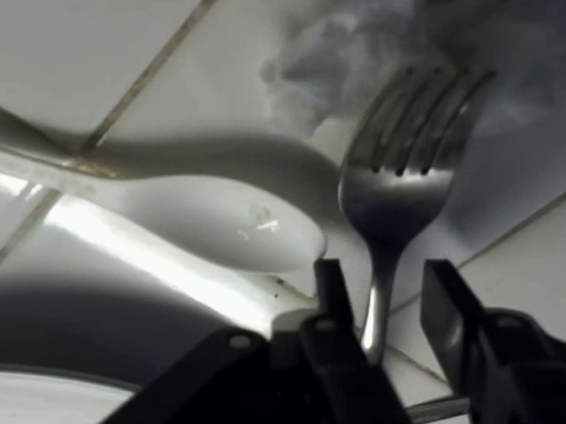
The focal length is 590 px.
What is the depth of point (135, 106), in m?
0.144
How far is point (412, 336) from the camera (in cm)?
20.6
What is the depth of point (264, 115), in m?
0.146
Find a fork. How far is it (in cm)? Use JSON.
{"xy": [406, 149], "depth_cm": 14.0}
